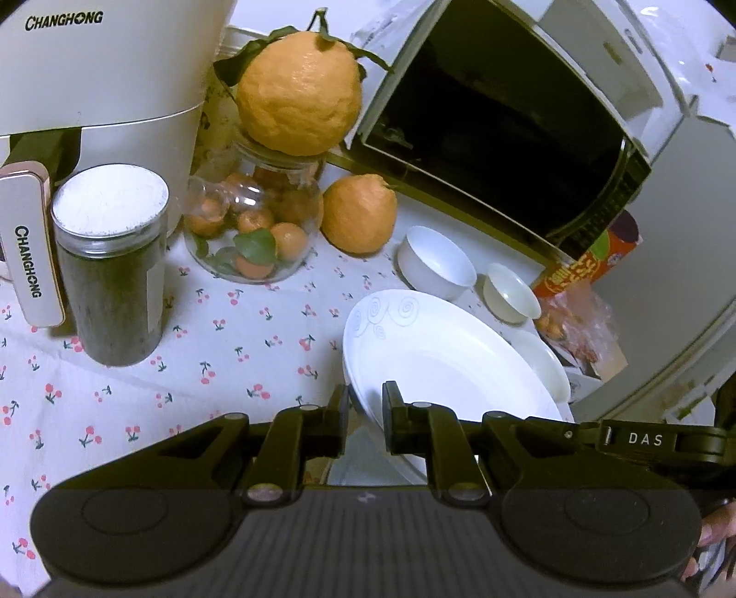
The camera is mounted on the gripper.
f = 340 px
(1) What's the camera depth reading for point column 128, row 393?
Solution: About 184 millimeters.
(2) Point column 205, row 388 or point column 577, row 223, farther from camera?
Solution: Point column 577, row 223.
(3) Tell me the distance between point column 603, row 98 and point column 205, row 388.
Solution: About 566 millimeters.
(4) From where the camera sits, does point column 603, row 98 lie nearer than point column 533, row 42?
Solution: No.
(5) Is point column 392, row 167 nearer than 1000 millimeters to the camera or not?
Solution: Yes.
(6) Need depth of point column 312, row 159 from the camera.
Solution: About 250 millimeters.
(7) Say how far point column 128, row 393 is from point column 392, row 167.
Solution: About 425 millimeters.
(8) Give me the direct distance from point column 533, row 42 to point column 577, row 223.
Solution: About 293 millimeters.
